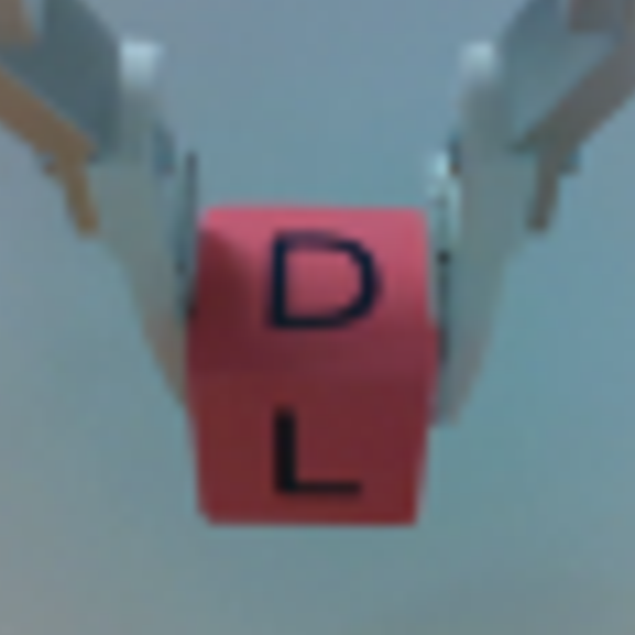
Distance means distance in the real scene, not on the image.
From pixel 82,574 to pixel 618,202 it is 16.1 centimetres.
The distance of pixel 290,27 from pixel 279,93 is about 1.3 centimetres.
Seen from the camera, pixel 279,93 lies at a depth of 24.4 centimetres.
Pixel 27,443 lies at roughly 27.8 centimetres from the camera.
